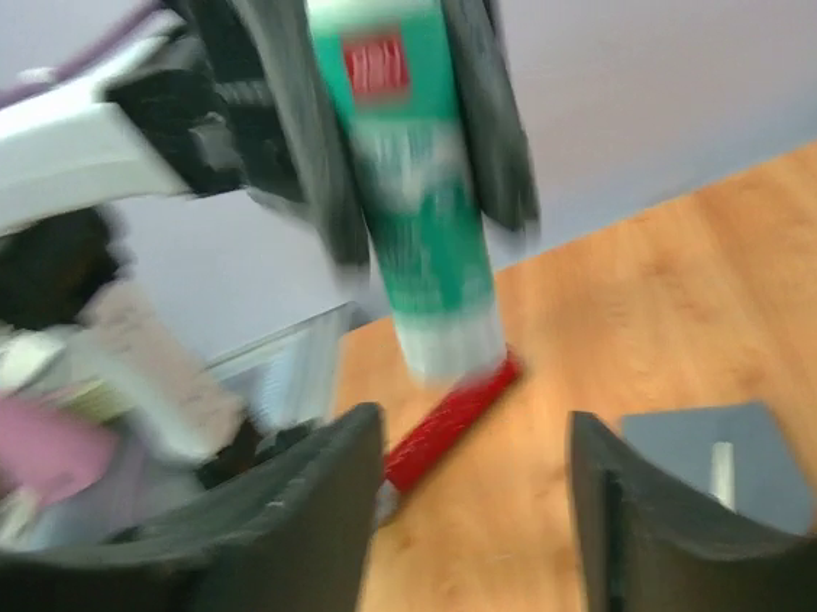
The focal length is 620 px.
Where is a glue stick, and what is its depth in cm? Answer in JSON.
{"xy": [380, 36], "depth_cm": 8.3}
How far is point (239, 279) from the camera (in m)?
0.88
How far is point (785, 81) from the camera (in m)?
0.71
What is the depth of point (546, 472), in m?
0.58
